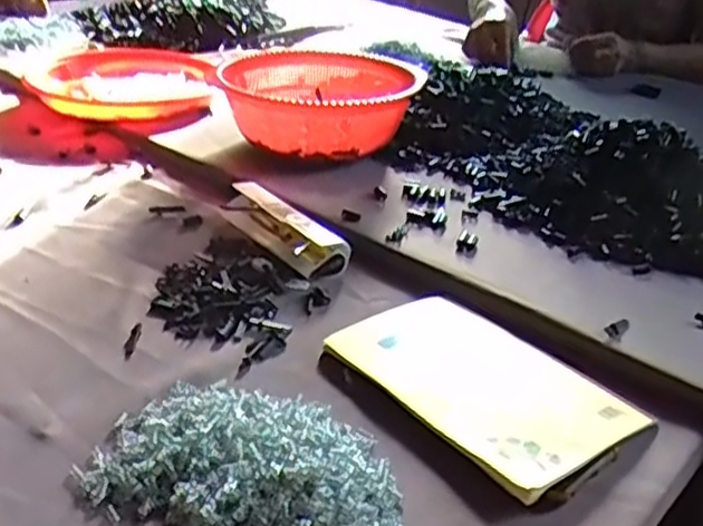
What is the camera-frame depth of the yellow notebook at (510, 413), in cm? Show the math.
Opposite edges: (324, 340), (656, 432)
Actual span across the view ≈ 24.8 cm
Span in the image = √((656 - 324)² + (432 - 340)²) = 345 px
Focal length ≈ 760 px
Depth = focal length · actual span / span in the image = 760 · 24.8 / 345 = 54.6 cm
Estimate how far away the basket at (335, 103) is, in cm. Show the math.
Opposite edges: (216, 70), (425, 84)
Actual span across the view ≈ 24.7 cm
Span in the image = √((425 - 216)² + (84 - 70)²) = 209 px
Depth = focal length · actual span / span in the image = 760 · 24.7 / 209 = 89.8 cm
